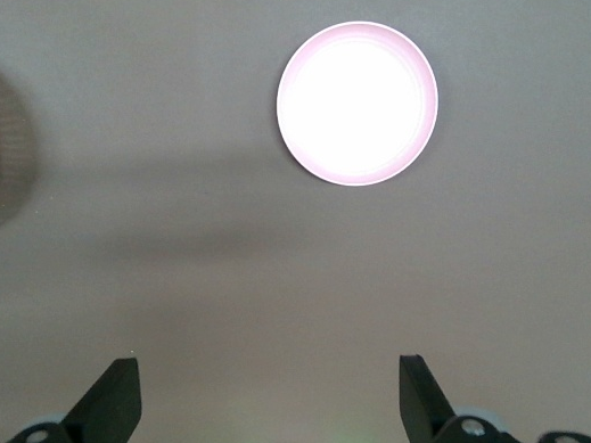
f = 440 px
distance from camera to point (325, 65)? 53.2 centimeters
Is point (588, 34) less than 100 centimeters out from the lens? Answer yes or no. yes
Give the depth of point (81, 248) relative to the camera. 60.8 centimeters
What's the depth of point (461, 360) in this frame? 65.5 centimeters
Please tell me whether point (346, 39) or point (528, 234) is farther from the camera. point (528, 234)
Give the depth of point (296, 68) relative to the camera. 52.8 centimeters
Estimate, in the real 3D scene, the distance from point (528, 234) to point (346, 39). 36.0 centimeters
